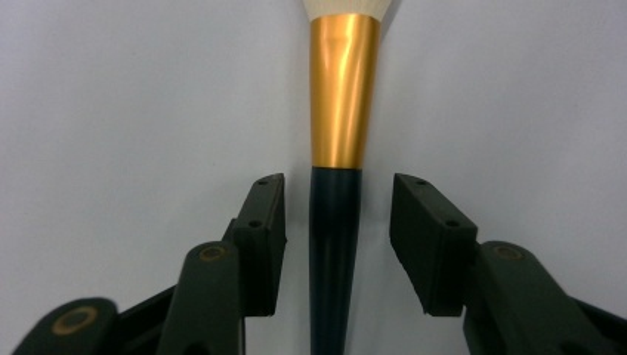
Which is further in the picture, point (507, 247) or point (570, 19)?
point (570, 19)

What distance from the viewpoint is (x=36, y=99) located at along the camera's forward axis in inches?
4.69

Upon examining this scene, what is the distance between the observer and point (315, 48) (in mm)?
88

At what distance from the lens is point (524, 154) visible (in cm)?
11.7

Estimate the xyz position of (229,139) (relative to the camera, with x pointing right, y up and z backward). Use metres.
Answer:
(-0.031, 0.014, -0.119)

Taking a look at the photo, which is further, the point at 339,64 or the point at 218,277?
the point at 339,64

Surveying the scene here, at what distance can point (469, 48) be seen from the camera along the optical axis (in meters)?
0.11

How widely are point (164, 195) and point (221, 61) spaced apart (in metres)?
0.05

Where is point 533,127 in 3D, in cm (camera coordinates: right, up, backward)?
(8.0, 1.8, -11.6)

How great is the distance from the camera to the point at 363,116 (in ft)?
0.29

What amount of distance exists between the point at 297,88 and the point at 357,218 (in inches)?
2.08

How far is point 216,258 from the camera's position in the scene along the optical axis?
0.07 metres

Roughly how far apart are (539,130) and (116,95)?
15.6 cm

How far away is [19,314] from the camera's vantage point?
12.8 centimetres

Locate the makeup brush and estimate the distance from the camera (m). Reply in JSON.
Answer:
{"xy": [336, 185], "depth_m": 0.090}

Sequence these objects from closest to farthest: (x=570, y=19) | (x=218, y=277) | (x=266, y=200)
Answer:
(x=218, y=277) → (x=266, y=200) → (x=570, y=19)

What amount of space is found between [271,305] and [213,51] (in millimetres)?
90

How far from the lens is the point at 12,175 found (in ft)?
0.40
